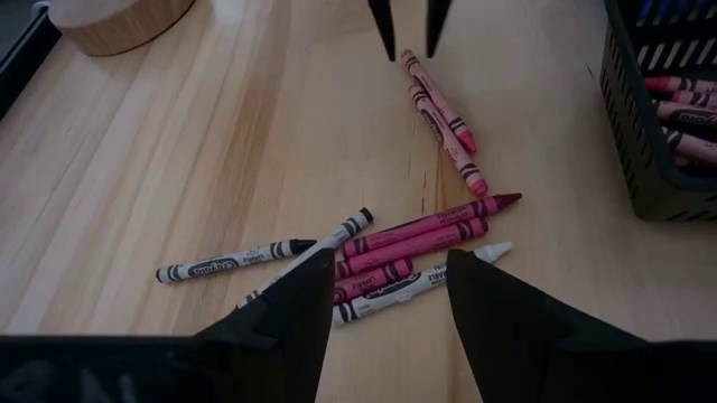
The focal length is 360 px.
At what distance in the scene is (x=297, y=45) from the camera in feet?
0.93

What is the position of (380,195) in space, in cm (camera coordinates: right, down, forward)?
(1.1, -0.5, 19.9)

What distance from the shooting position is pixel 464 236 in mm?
172

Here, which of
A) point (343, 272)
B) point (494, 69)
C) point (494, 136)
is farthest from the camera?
point (494, 69)

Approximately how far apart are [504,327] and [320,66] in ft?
0.77

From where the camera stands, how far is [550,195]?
178mm

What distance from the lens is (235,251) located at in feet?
0.67

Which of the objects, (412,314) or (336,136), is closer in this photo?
(412,314)

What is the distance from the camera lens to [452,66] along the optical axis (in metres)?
0.23

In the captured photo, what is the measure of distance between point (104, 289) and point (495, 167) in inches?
9.14

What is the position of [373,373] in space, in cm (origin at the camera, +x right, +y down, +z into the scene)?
(0.5, 7.3, 15.7)

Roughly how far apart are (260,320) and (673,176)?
13.3 cm

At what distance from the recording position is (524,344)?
0.217 feet

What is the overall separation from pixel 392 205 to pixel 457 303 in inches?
4.02

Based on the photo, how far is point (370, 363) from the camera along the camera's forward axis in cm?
15.9

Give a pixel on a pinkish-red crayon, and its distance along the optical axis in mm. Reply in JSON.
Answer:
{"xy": [409, 56], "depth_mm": 238}

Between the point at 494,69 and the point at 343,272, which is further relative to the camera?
the point at 494,69

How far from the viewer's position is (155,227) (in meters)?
0.22
